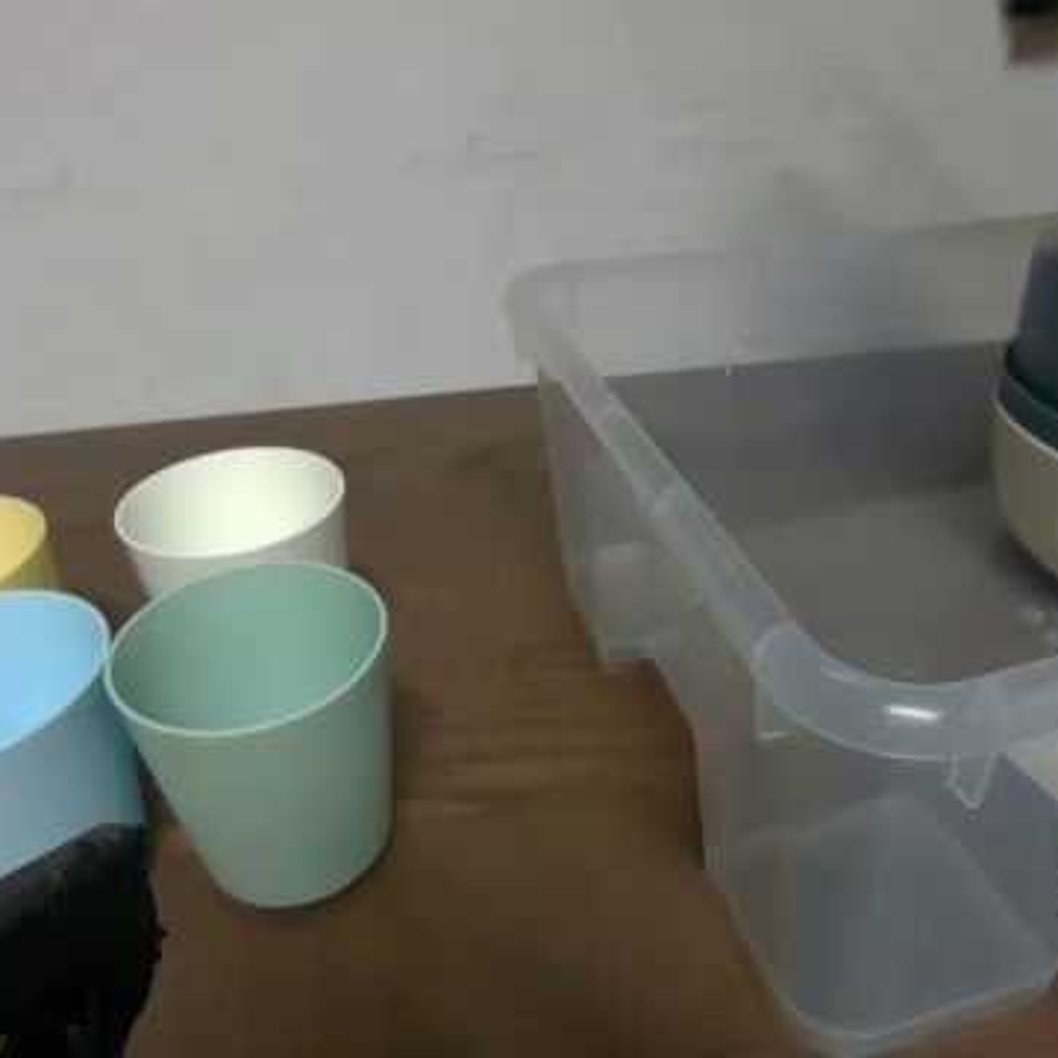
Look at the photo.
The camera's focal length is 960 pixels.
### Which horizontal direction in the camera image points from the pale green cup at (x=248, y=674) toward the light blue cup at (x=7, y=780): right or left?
left

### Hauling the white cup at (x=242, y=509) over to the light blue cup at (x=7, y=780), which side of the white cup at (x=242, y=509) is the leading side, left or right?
left

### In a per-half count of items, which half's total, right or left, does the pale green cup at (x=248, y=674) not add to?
right

